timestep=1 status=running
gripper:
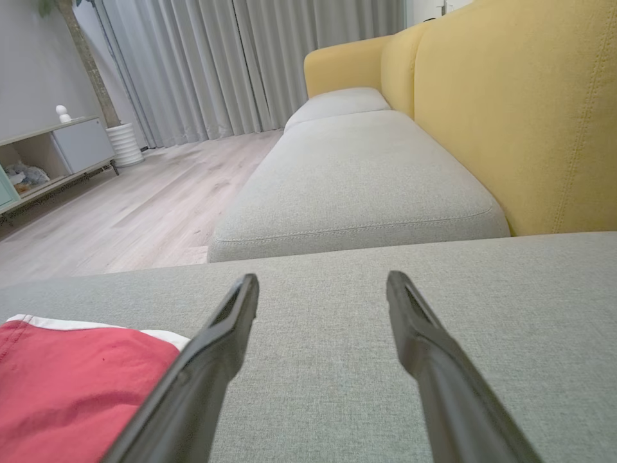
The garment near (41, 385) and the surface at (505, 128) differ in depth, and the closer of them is the garment near (41, 385).
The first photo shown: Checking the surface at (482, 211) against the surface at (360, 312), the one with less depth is the surface at (360, 312).
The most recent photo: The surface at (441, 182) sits 61.1 centimeters from the camera.
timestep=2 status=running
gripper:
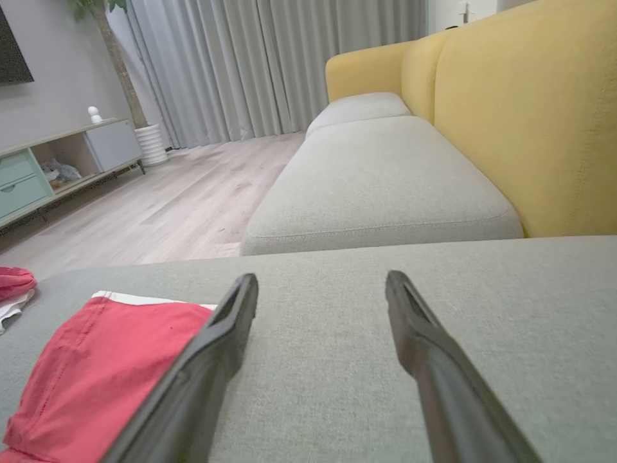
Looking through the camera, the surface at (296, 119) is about 372.7 centimeters away.
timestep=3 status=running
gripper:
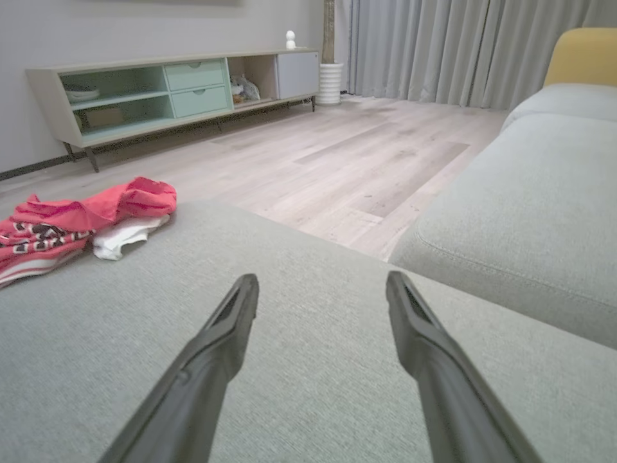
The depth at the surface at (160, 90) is 197.7 centimeters.
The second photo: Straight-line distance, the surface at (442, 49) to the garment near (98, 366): 160.0 centimeters.
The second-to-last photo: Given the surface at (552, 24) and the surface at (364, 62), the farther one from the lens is the surface at (364, 62).
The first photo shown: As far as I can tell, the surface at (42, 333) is 25.0 centimeters from the camera.
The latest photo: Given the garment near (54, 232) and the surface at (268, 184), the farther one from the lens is the surface at (268, 184).
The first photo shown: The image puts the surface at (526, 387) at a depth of 19.6 centimeters.
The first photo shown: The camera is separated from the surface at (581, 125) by 41.1 centimeters.
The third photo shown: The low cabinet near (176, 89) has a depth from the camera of 198.7 centimeters.
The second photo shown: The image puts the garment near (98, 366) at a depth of 24.9 centimeters.
